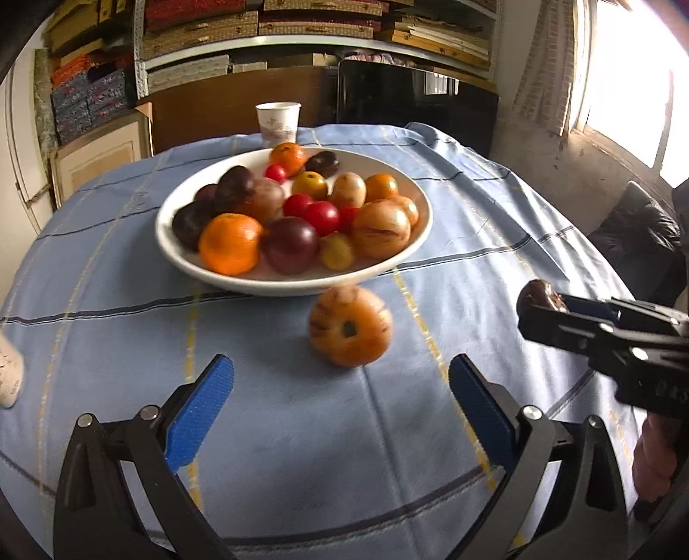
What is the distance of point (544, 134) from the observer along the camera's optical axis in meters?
0.950

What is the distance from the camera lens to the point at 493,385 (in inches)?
3.18

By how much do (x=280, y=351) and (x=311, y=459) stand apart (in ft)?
0.226

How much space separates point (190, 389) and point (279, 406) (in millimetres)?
65

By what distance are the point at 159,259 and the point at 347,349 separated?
194mm

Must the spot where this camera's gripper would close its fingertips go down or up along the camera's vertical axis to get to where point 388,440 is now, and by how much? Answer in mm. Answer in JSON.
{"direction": "down", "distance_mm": 49}

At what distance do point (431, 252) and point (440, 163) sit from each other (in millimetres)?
261

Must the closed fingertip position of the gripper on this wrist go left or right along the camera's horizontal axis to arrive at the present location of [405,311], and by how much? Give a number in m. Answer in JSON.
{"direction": "right", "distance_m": 0.046}

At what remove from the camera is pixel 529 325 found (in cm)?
11.0

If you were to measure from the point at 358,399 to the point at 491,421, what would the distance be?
84 mm

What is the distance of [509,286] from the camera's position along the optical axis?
214 mm

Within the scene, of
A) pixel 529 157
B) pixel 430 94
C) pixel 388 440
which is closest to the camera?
pixel 388 440

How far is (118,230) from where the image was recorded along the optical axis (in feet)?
0.773

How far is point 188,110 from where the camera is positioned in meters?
0.850

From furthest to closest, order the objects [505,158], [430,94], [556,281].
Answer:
[505,158] > [430,94] > [556,281]

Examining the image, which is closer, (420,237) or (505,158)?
(420,237)

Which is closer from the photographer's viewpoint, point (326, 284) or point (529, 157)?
point (326, 284)

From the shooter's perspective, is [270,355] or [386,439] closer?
[386,439]

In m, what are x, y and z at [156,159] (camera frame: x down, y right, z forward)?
(-0.254, -0.374, 0.399)

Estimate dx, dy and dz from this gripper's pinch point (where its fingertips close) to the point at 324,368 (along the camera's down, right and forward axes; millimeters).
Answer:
(16, -10, 22)

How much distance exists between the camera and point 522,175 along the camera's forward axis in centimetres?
119.8

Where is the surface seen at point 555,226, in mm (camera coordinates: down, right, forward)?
(-87, 323, 295)

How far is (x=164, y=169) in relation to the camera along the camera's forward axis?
361 millimetres

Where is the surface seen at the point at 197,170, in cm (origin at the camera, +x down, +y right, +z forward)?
(-18.1, -22.9, 35.0)

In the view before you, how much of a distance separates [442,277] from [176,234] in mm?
224

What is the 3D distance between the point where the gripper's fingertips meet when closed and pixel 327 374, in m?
0.028

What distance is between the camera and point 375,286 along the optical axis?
0.660 feet
